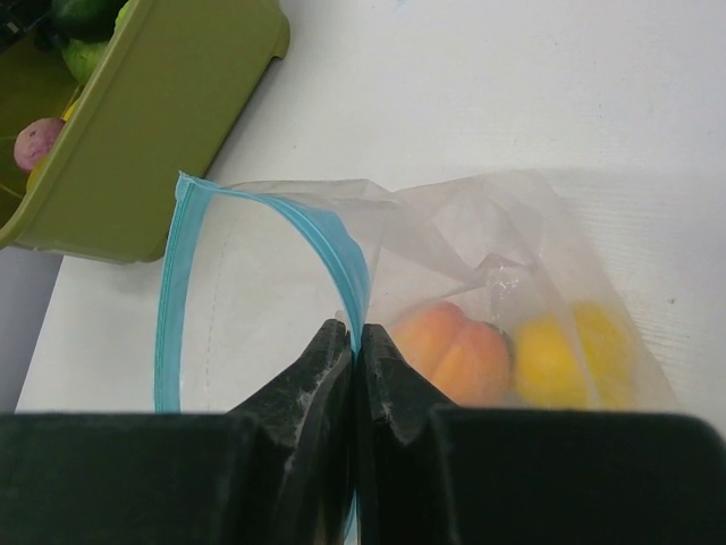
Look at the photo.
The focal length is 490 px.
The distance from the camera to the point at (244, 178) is five hundred nineteen millimetres.
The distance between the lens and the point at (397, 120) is four hundred thirty-eight millimetres.
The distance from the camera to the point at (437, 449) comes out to forty millimetres.
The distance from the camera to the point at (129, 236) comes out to four hundred ninety-five millimetres.
